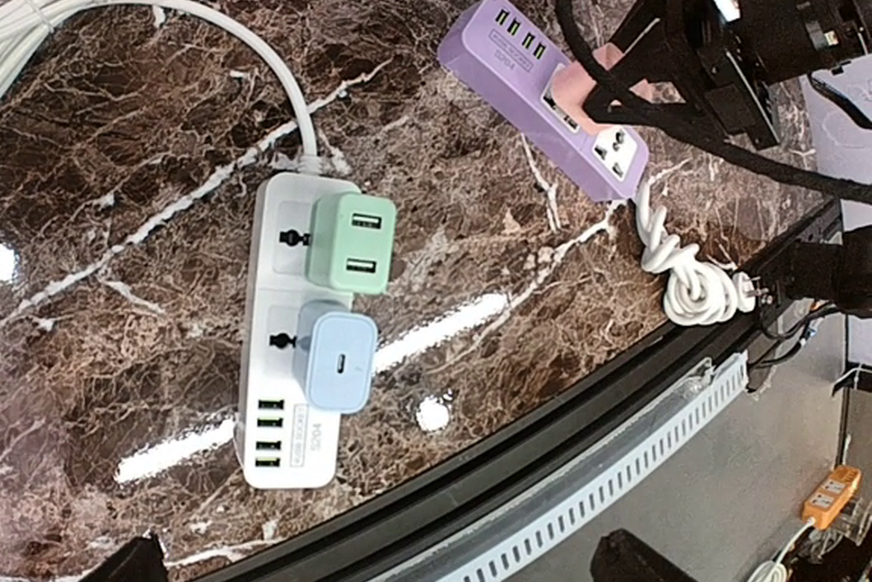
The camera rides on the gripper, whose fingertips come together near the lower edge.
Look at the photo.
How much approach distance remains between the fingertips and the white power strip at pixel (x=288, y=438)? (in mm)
139 mm or so.

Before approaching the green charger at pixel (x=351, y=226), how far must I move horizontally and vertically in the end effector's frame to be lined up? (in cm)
The alignment correction needed for the green charger at pixel (x=351, y=226) in the gripper's frame is 1.2 cm to the left and 2.8 cm up.

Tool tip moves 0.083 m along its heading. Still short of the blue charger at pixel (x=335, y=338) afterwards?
yes

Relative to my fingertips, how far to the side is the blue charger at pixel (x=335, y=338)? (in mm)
Looks like 19 mm to the left.

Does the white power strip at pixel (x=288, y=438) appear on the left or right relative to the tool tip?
Pretty sure it's left.

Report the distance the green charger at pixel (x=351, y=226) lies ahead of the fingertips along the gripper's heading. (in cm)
Around 13.7 cm to go.

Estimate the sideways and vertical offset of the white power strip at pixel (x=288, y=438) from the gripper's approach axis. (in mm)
Shift 47 mm to the left and 81 mm down.

